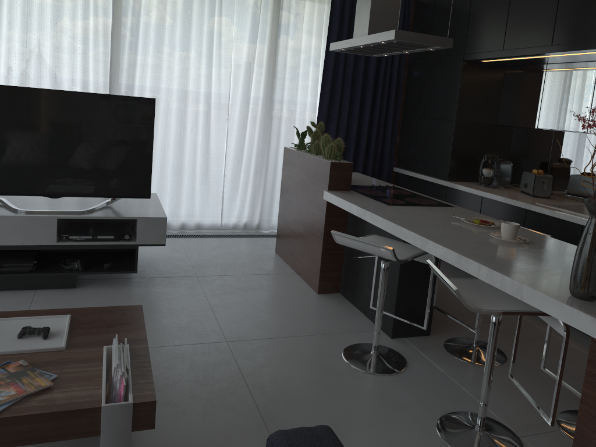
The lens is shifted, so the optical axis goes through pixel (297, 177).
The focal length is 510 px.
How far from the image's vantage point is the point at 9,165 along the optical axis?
3288mm

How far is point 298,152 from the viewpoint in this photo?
419 centimetres

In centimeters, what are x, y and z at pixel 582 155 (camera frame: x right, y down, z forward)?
(233, -18, 421)

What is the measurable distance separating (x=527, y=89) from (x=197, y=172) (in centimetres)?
315

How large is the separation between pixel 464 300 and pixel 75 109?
2.69 meters

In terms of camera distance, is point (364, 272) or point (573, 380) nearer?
point (573, 380)

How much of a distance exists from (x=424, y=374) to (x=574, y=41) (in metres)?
2.47

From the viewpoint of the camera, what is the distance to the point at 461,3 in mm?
4699

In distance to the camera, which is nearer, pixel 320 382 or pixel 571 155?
pixel 320 382

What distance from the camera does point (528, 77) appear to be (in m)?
4.53

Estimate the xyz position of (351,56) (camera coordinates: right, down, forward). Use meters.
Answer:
(0.56, -1.26, 5.32)

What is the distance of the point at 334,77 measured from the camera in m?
5.34

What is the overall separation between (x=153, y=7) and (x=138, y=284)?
8.44ft

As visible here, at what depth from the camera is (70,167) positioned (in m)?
3.41

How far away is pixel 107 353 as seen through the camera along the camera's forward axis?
6.48 ft

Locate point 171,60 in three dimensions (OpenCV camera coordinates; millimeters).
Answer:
(-1176, -1091, 4777)

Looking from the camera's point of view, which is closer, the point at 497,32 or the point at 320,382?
the point at 320,382

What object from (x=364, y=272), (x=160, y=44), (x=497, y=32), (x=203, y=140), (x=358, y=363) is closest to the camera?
(x=358, y=363)

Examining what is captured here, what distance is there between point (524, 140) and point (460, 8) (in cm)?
136

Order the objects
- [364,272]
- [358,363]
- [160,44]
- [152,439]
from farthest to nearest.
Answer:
[160,44] > [364,272] > [358,363] > [152,439]

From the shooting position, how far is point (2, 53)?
4.37 meters

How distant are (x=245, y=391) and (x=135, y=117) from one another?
1.99 metres

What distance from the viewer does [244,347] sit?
280 cm
